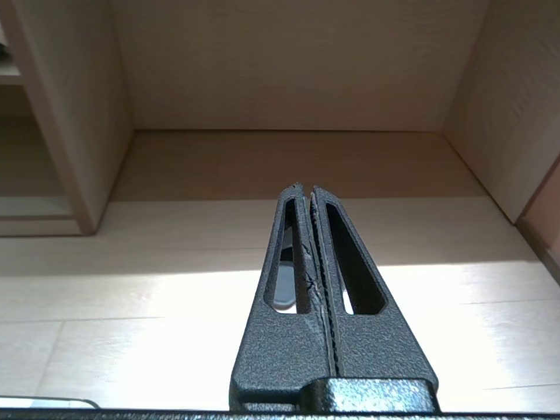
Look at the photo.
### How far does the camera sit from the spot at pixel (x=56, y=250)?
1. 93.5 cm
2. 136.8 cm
1. 93.5 cm

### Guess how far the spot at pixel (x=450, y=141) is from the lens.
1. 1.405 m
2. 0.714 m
1. 1.405 m

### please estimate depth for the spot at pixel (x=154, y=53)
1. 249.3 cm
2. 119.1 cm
2. 119.1 cm

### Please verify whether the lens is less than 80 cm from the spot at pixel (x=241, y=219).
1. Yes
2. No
2. No

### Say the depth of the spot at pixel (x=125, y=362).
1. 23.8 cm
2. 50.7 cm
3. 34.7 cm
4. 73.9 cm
4. 73.9 cm

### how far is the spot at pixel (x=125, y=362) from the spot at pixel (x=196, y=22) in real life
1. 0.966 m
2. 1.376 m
1. 0.966 m

